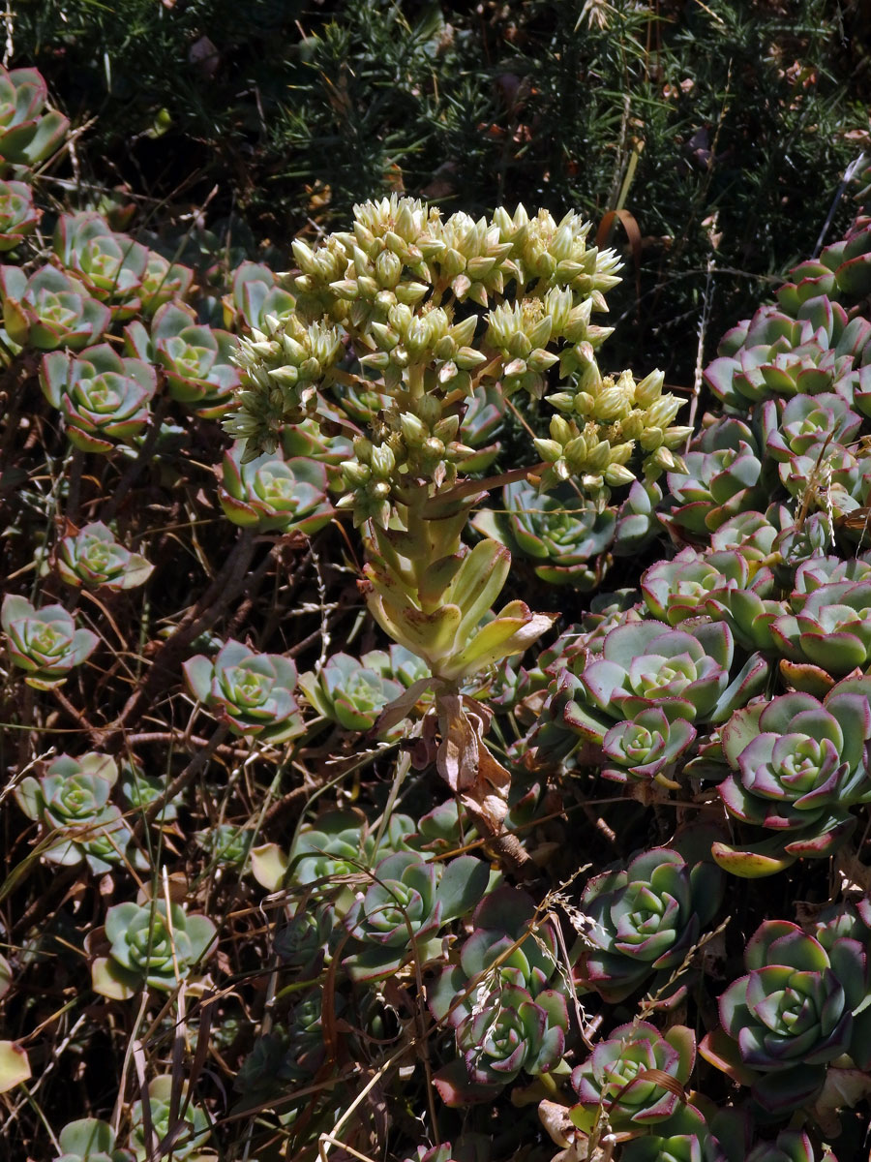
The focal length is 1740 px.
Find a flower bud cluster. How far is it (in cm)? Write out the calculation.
Position in the image: (445, 345)
Opposite edges: (243, 342), (675, 401)
Apparent span = sqrt((675 - 243)^2 + (401 - 342)^2) = 436 px
Physical span: about 15.9 cm
Depth = focal length * physical span / apparent span = 1740 * 15.9 / 436 = 63.5 cm
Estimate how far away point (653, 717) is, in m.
0.652
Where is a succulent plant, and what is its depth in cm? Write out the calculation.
Position in the image: (644, 695)
Opposite edges: (534, 739), (760, 656)
Apparent span = sqrt((760 - 534)^2 + (739 - 656)^2) = 241 px
Physical span: about 9.3 cm
Depth = focal length * physical span / apparent span = 1740 * 9.3 / 241 = 67.1 cm
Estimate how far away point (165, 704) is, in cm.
88.9
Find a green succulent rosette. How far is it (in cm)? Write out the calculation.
Position in the image: (645, 920)
Opposite edges: (585, 986), (708, 856)
Apparent span = sqrt((708 - 585)^2 + (986 - 856)^2) = 179 px
Physical span: about 6.6 cm
Depth = focal length * physical span / apparent span = 1740 * 6.6 / 179 = 64.2 cm
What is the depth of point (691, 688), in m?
0.660
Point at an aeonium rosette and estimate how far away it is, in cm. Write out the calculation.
Position in the image: (499, 1001)
Opposite edges: (486, 1099), (516, 890)
Apparent span = sqrt((516 - 486)^2 + (1099 - 890)^2) = 211 px
Physical span: about 7.9 cm
Depth = focal length * physical span / apparent span = 1740 * 7.9 / 211 = 65.1 cm
